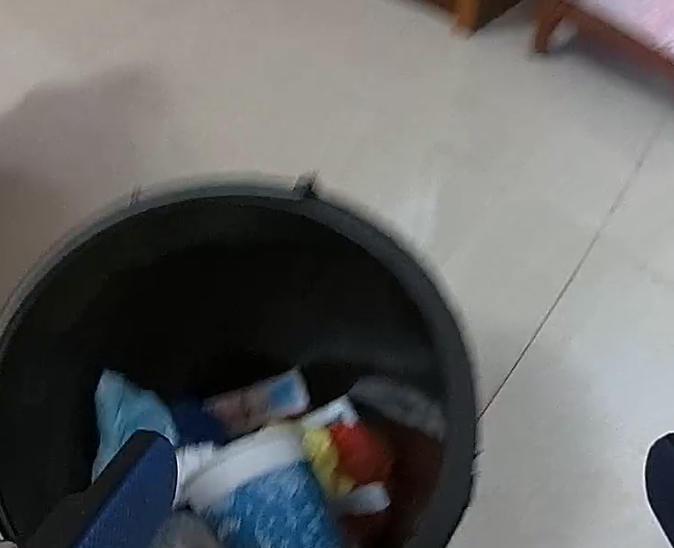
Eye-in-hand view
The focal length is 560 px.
### Work out whether the spot at column 220, row 237 or the spot at column 13, row 0 is the more distant one.
(A) the spot at column 13, row 0
(B) the spot at column 220, row 237
(A)

### Let me know the depth of the spot at column 446, row 48.
(A) 0.801 meters
(B) 1.753 meters
(A)

### whats closer to the camera the spot at column 442, row 187 or the spot at column 541, row 447
(A) the spot at column 442, row 187
(B) the spot at column 541, row 447
(B)

### Work out how far the spot at column 239, row 183 is from the camera's viewpoint.
(A) 0.512 meters
(B) 0.305 meters
(B)

### Guess how far the spot at column 465, row 419 is from the lens.
(A) 0.141 meters
(B) 0.233 meters
(B)

### How far is it from the spot at column 220, row 237 over to the spot at column 465, row 419?
(A) 0.081 meters
(B) 0.178 meters
(C) 0.017 meters
(D) 0.037 meters
(B)

### Next, the distance between the spot at column 541, row 447 and the spot at column 239, row 183.
(A) 0.862 meters
(B) 0.352 meters
(C) 0.551 meters
(D) 0.225 meters
(B)

